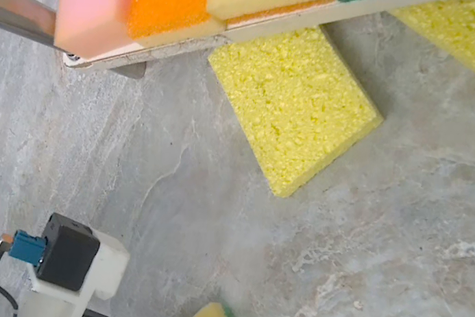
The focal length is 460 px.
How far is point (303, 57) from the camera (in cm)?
29.7
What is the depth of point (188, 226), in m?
0.371
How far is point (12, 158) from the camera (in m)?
0.571
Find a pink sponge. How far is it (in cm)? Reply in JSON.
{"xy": [90, 12], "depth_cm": 31.6}
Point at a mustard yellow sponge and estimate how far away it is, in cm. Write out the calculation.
Location: (306, 112)
Opposite edges: (242, 127), (351, 74)
Size in pixels = √((351 - 242)² + (127 - 74)²) = 121 px
Real size ≈ 7.9 cm
Depth = focal length × real size / size in pixels = 460 × 7.9 / 121 = 30.0 cm
